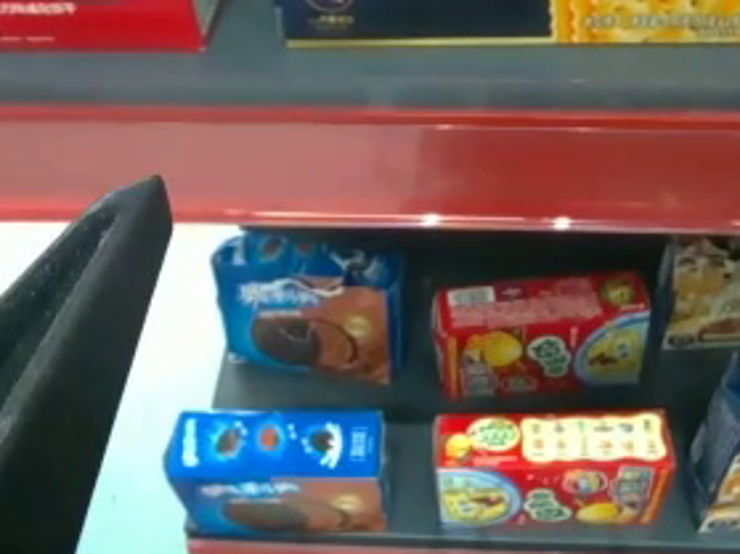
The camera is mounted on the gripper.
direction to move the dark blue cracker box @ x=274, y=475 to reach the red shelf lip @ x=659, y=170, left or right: right
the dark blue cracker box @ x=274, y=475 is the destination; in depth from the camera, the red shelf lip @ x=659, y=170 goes farther
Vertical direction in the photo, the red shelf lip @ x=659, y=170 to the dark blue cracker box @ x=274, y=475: down.
